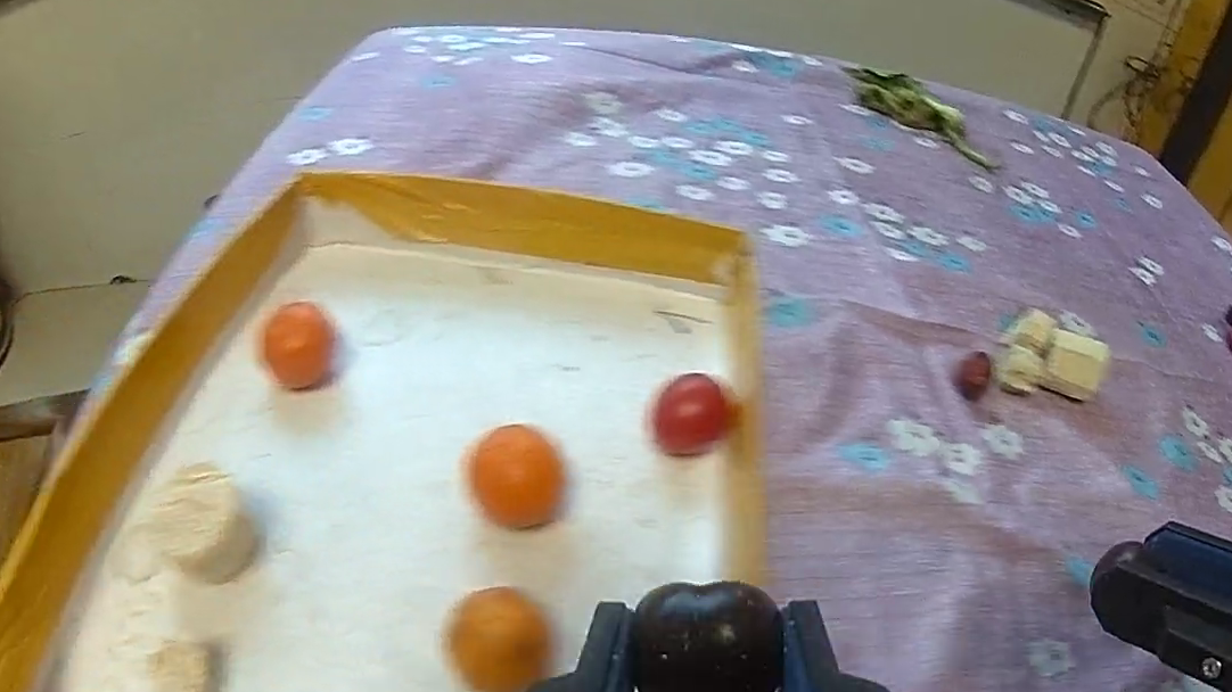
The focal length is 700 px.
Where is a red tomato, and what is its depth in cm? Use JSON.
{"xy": [690, 414], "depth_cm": 25.5}
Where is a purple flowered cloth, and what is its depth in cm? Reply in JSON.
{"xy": [943, 528], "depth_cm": 26.7}
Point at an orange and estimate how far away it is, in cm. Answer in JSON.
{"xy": [494, 631], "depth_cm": 18.1}
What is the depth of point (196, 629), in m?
0.178
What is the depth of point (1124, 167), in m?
0.631
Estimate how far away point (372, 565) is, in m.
0.212
